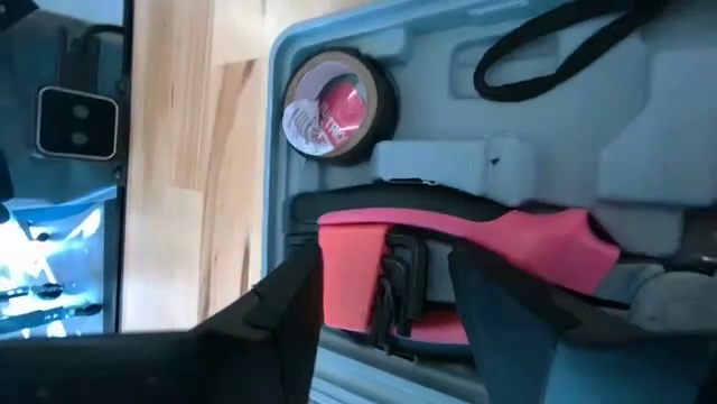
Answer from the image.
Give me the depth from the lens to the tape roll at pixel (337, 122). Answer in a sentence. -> From the viewpoint of this photo, the tape roll at pixel (337, 122) is 0.135 meters away.
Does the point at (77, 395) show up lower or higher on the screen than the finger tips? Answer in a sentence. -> In the image, the point at (77, 395) appears lower than the finger tips.
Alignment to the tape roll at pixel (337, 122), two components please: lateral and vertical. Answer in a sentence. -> Before approaching the tape roll at pixel (337, 122), the arm must first move 0.018 meters to the left and 0.036 meters up.
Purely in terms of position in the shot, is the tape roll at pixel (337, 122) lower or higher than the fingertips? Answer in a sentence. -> In the shot, the tape roll at pixel (337, 122) appears higher than the fingertips.
